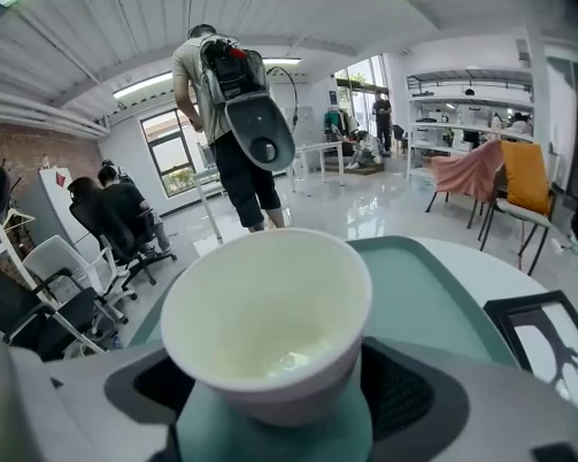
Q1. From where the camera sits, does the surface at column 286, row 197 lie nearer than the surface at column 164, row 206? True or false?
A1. true

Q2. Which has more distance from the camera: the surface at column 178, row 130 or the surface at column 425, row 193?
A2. the surface at column 178, row 130

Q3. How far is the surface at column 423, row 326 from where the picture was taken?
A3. 0.11 m

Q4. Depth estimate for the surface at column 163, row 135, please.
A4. 3.38 m

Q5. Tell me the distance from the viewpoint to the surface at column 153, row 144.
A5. 3.31 m

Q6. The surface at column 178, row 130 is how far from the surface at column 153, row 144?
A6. 0.70 m

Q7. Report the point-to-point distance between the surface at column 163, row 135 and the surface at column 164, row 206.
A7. 1.78 m

